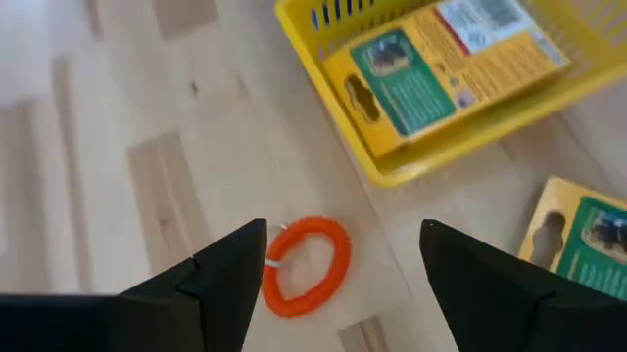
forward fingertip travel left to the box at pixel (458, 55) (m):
0.09
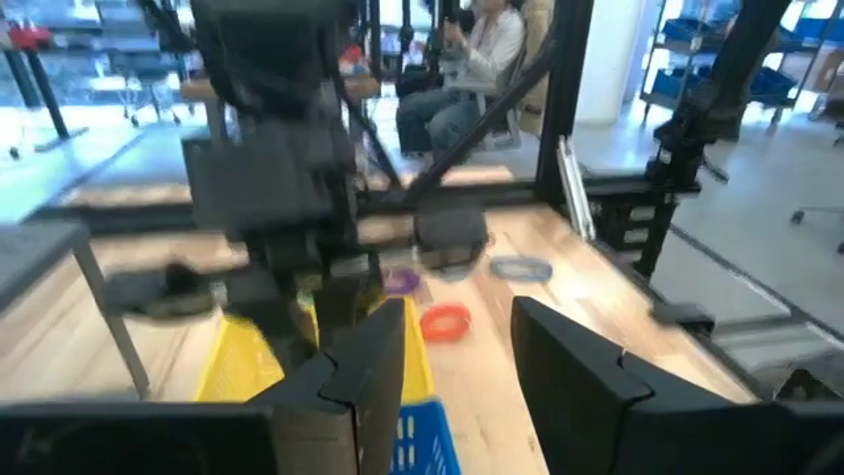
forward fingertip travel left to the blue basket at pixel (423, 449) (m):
0.12
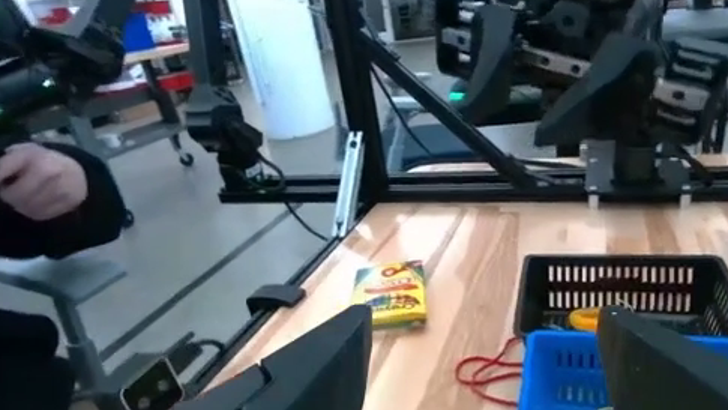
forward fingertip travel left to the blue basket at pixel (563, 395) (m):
0.18
